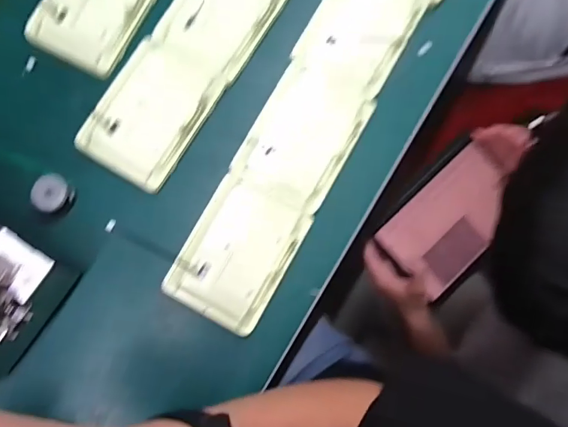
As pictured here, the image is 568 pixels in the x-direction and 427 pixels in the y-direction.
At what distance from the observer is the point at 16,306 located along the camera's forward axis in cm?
33.6

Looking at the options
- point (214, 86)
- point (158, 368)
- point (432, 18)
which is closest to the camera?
point (158, 368)

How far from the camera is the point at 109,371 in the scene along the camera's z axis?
1.318ft

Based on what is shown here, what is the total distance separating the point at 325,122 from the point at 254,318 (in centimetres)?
21.1

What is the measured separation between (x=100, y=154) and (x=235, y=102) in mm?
146

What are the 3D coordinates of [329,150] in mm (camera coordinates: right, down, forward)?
(43, -62, 469)

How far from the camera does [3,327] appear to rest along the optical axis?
0.336 meters

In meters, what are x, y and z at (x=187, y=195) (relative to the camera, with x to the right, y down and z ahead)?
(-0.101, -0.018, 0.459)

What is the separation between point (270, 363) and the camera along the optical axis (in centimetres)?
42.5

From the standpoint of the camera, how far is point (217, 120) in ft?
1.526

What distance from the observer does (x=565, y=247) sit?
0.384 meters

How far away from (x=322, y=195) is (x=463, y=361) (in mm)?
374

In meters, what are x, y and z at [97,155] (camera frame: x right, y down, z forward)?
(-0.187, -0.057, 0.438)

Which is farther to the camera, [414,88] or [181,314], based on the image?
[414,88]

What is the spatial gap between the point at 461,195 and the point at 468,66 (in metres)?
0.295

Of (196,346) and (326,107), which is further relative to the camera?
(326,107)

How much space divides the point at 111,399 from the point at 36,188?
21.3cm

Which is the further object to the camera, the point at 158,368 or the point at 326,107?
the point at 326,107

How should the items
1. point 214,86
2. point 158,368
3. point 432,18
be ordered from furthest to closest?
point 432,18 → point 214,86 → point 158,368

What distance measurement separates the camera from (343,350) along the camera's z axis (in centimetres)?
59.1

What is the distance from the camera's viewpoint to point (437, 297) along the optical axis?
752 mm

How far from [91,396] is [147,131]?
0.857 ft

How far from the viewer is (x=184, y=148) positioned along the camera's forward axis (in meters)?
0.457
